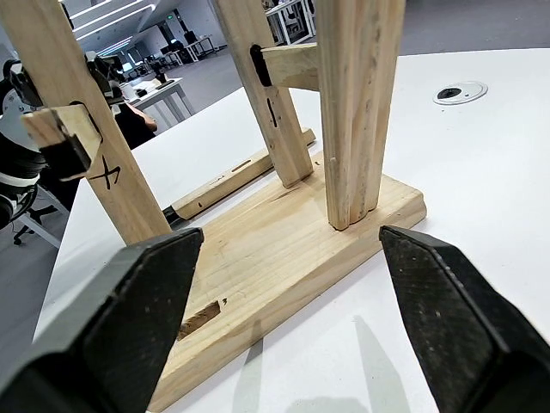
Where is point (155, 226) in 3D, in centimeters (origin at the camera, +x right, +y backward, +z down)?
(-11.6, -23.6, 0.6)

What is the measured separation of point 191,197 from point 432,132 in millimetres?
302

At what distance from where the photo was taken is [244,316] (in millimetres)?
177

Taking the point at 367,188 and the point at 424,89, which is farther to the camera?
the point at 424,89

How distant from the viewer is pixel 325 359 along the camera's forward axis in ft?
0.528

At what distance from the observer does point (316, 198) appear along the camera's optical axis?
246mm

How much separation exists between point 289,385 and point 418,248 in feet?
0.425

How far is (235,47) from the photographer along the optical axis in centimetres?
20.6

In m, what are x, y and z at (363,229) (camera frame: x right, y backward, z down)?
(0.058, -0.193, 0.007)

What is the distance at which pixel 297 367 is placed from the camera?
0.536ft

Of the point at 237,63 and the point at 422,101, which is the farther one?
the point at 422,101

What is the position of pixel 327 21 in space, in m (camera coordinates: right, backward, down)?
(0.019, -0.113, -0.086)

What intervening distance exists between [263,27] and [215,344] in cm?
23.6

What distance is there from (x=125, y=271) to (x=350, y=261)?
158 millimetres

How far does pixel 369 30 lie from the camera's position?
0.115 metres

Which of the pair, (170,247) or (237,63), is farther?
(237,63)

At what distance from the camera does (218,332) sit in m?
0.175

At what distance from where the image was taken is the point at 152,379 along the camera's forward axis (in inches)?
2.67

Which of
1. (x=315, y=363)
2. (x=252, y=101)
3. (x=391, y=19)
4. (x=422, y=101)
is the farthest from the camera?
(x=422, y=101)

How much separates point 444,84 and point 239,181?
30.4 centimetres

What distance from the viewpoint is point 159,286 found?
7.1cm

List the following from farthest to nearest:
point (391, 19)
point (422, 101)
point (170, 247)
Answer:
point (422, 101) > point (391, 19) > point (170, 247)
